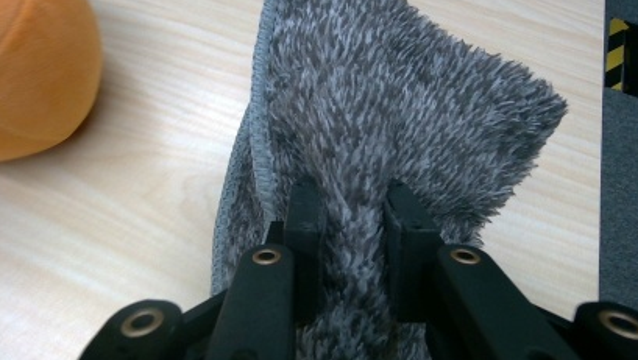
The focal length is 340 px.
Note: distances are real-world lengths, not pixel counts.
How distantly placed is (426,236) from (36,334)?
7.30 inches

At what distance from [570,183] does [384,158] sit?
16.7 cm

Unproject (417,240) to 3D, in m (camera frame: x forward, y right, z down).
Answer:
(0.076, 0.022, 0.014)

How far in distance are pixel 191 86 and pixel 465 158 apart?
0.583ft

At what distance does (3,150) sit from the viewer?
0.527 ft

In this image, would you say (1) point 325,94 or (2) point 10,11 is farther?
(2) point 10,11

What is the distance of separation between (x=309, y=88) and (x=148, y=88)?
15.6 cm

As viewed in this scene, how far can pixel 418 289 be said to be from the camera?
0.257 ft

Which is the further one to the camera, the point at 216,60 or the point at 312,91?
the point at 216,60

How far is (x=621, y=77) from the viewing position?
1.070m

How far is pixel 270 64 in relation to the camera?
118 millimetres

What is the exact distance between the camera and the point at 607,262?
32.21 inches

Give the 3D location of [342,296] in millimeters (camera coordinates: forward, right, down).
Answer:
(86, 6, 30)

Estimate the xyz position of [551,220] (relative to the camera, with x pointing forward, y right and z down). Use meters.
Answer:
(0.191, 0.131, 0.023)

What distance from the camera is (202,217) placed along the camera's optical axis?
0.603 feet

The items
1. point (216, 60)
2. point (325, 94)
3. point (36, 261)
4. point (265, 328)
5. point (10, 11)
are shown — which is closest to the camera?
point (265, 328)

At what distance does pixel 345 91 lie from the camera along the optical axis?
0.360ft

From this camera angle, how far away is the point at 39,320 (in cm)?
15.9

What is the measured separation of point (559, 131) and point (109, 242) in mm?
275

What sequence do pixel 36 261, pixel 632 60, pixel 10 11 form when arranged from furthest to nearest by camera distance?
pixel 632 60, pixel 36 261, pixel 10 11

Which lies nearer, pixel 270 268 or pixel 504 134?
pixel 270 268

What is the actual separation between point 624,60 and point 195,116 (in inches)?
56.44

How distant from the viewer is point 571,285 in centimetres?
17.6
